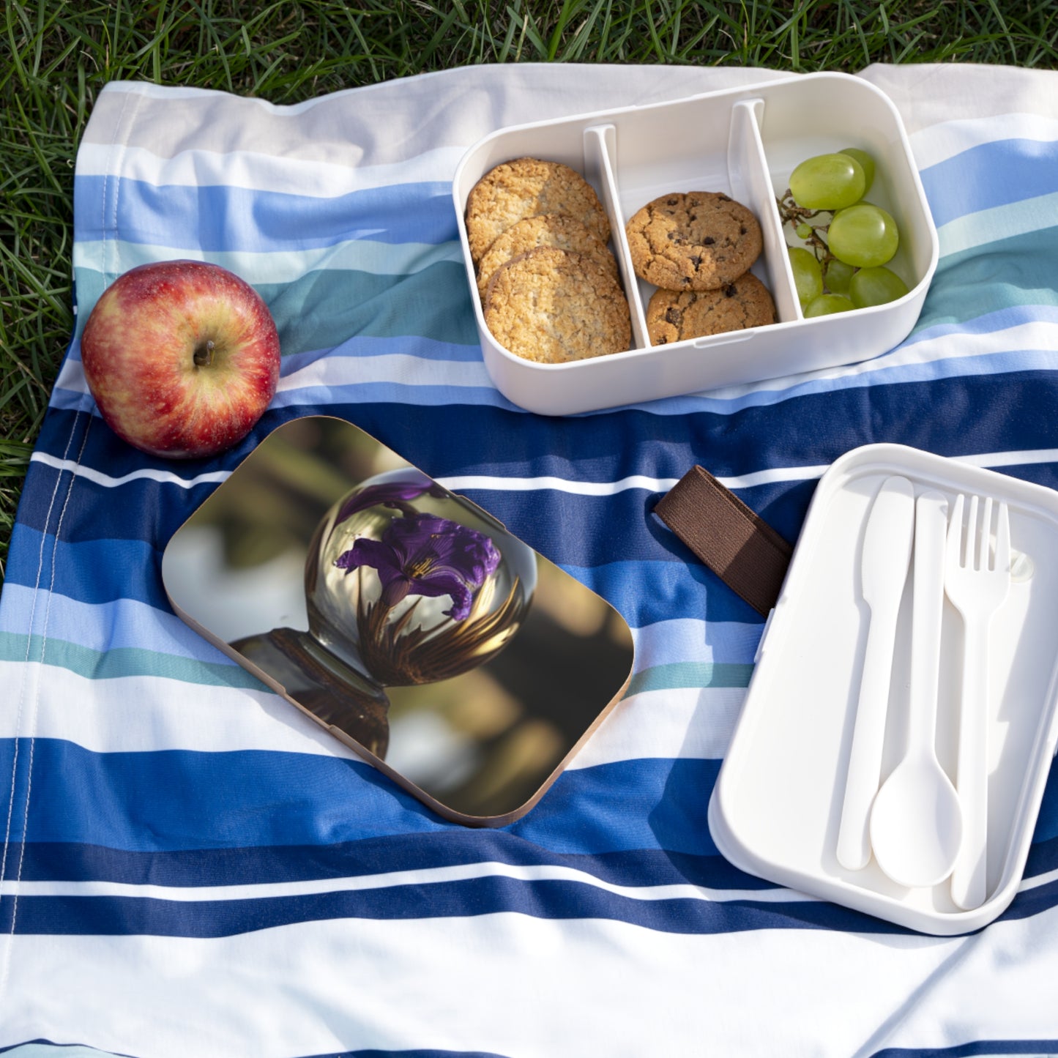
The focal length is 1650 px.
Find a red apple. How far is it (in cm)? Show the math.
Position in the image: (180, 358)
Edges: (123, 275), (237, 440)
Apparent span = √((237 - 123)² + (440 - 275)²) = 201 px
Real span ≈ 7.9 cm
Distance = focal length × real span / apparent span = 1650 × 7.9 / 201 = 64.9 cm
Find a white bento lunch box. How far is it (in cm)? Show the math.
Position in the image: (748, 175)
Edges: (477, 310), (913, 166)
Apparent span = √((913 - 477)² + (310 - 166)²) = 459 px
Real span ≈ 18.5 cm
Distance = focal length × real span / apparent span = 1650 × 18.5 / 459 = 66.5 cm
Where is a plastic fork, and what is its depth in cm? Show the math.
Position in the image: (976, 610)
Edges: (969, 908), (976, 498)
Apparent span = √((976 - 969)² + (908 - 498)²) = 410 px
Real span ≈ 15.2 cm
Distance = focal length × real span / apparent span = 1650 × 15.2 / 410 = 61.2 cm
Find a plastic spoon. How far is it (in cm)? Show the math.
Position in the image: (918, 774)
Edges: (912, 884), (931, 491)
Apparent span = √((931 - 912)² + (884 - 491)²) = 393 px
Real span ≈ 14.3 cm
Distance = focal length × real span / apparent span = 1650 × 14.3 / 393 = 60.0 cm
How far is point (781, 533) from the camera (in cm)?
65.3
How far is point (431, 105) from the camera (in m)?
0.71
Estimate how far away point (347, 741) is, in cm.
62.7
